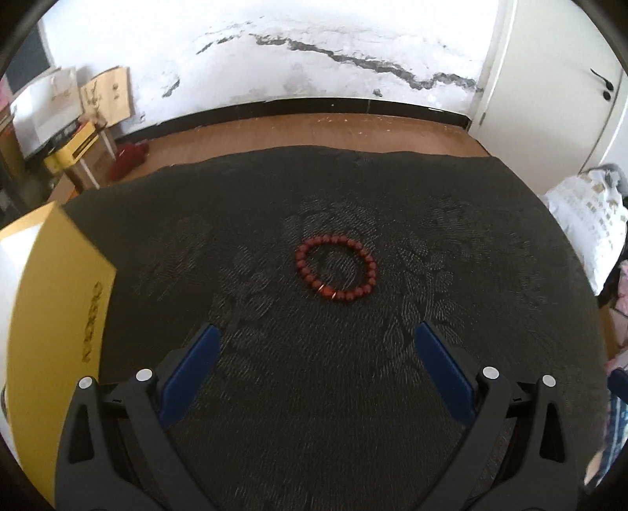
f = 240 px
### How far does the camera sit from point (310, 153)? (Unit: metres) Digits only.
0.295

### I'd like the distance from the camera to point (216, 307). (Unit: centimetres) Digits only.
18.0

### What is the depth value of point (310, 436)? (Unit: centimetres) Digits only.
13.1

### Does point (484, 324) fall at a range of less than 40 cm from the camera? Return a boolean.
true

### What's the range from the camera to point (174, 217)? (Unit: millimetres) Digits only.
230

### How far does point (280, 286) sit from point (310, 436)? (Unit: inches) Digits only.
4.7

